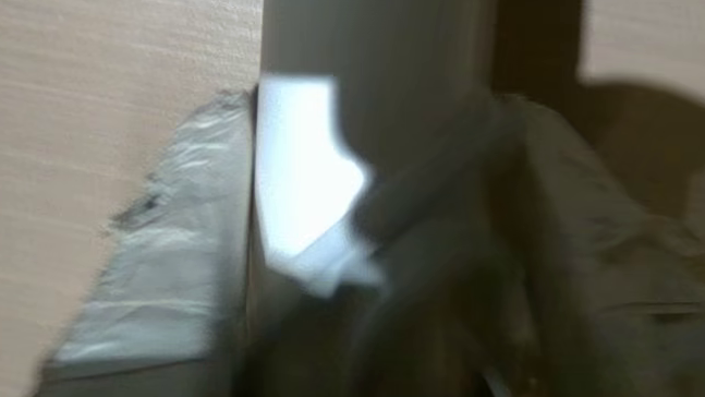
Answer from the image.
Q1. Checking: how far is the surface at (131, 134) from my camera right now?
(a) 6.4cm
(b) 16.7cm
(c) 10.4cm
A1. b

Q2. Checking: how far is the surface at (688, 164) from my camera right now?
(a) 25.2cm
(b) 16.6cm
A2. b

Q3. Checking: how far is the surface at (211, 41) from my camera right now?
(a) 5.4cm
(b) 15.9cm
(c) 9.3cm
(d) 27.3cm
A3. b

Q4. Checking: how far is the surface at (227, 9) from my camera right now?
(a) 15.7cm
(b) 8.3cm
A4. a

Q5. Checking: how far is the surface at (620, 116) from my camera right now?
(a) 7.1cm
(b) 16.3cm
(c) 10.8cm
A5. b

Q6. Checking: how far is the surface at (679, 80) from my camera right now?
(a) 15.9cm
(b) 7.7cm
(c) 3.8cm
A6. a

